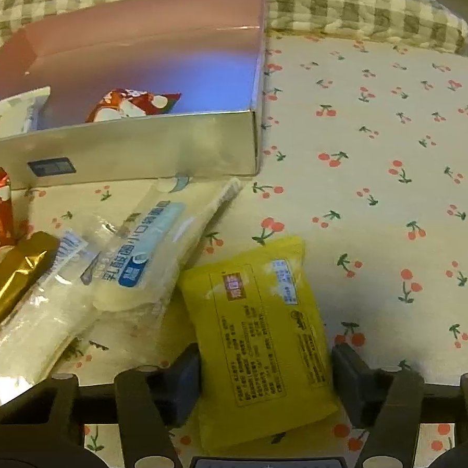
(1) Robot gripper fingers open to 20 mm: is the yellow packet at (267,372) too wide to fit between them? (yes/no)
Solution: Yes.
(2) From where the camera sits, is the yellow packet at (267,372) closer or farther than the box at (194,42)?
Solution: Closer.
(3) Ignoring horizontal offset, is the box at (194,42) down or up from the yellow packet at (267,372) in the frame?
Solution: Up.
